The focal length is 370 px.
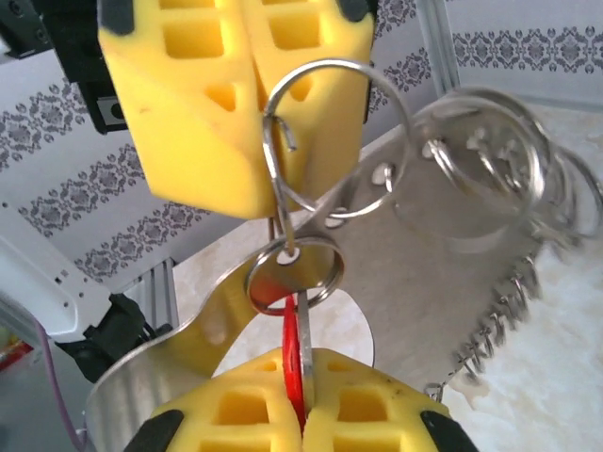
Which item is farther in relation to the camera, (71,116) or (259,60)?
(71,116)

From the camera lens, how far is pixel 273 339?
0.482 m

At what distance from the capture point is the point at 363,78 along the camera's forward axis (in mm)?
72

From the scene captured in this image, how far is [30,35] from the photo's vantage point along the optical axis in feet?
0.602

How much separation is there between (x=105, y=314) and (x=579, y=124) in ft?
2.280

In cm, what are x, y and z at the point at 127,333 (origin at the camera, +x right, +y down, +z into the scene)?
(-21.2, 12.6, 44.8)

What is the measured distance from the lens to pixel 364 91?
2.94 inches

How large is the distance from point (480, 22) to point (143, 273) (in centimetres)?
82.9

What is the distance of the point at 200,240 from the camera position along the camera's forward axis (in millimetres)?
793

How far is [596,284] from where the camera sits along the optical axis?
354mm

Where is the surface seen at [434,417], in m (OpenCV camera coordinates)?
(0.022, 0.031, 0.061)

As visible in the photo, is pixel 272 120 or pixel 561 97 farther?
pixel 561 97

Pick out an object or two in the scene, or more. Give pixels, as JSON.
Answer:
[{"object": "key", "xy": [289, 325]}]

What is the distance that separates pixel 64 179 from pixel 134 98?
0.712 meters

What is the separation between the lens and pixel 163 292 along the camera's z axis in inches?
27.19

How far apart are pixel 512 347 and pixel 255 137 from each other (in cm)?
37.5

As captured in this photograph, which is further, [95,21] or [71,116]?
[71,116]

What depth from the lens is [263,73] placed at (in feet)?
0.205
